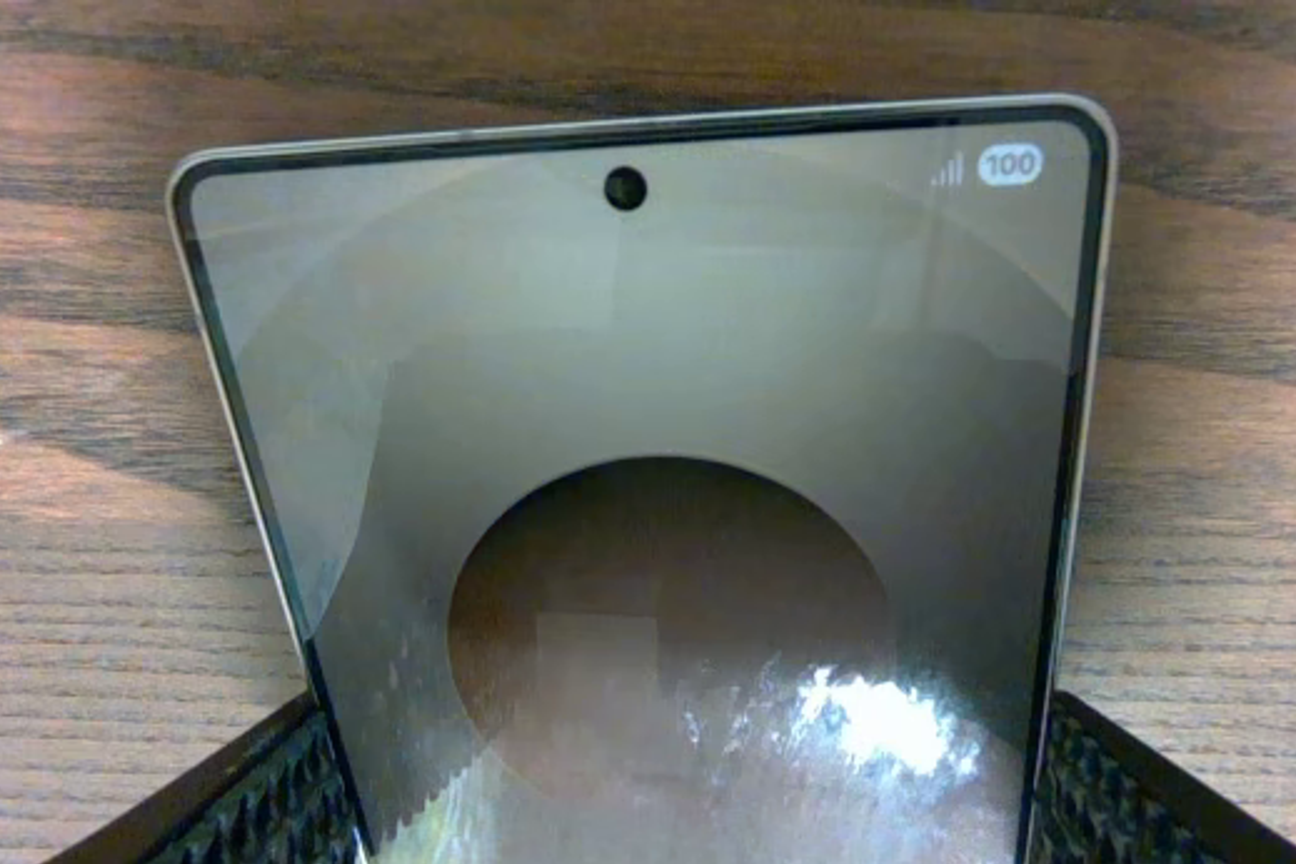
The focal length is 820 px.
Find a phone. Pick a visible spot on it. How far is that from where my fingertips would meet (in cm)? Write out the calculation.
Where the fingertips would meet: pixel (700, 738), depth ~ 9.5 cm
Phone: pixel (655, 365), depth ~ 7.2 cm
Forward = object depth - fingertip depth = 7.2 - 9.5 = -2.3 cm
Right of the fingertips ~ -0.4 cm
Down from the fingertips ~ -4.1 cm
Straight-line distance = sqrt(forward**2 + right**2 + down**2) = sqrt((-2.3)**2 + (-0.4)**2 + (-4.1)**2) = 4.7 cm
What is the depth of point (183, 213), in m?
0.07
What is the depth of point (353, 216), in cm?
6.9
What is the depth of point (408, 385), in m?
0.07
